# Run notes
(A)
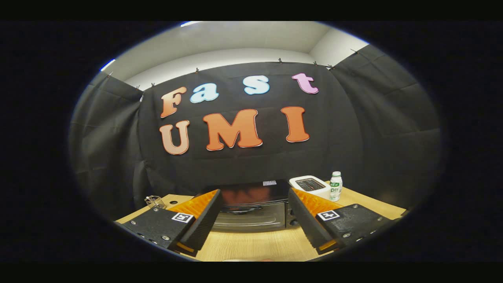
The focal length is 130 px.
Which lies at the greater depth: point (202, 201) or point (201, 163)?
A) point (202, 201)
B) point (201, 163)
B
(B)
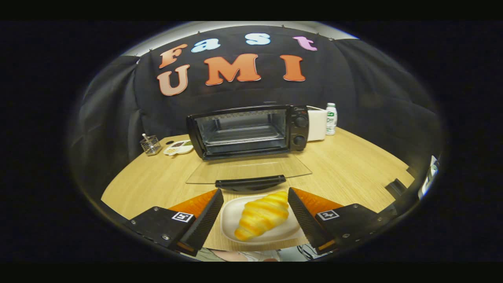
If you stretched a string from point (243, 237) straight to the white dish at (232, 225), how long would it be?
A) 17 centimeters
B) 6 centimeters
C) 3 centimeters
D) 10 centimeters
B
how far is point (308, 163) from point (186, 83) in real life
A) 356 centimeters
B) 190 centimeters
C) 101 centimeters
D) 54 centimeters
C
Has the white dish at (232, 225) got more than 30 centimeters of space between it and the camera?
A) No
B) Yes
A
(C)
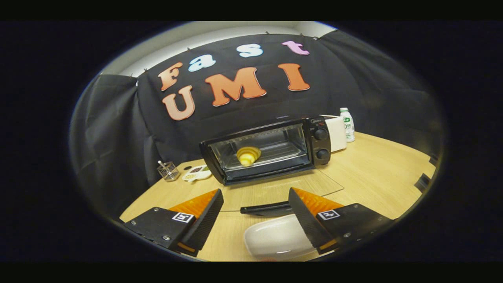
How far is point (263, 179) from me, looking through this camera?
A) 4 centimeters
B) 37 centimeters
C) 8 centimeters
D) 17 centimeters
B
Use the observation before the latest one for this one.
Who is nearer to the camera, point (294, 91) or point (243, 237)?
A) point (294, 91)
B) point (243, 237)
B
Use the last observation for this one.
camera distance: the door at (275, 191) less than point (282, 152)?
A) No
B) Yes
B
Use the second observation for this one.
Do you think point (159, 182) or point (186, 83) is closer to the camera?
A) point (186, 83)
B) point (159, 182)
B
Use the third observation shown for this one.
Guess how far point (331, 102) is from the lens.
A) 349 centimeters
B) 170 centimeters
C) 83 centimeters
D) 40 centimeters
C
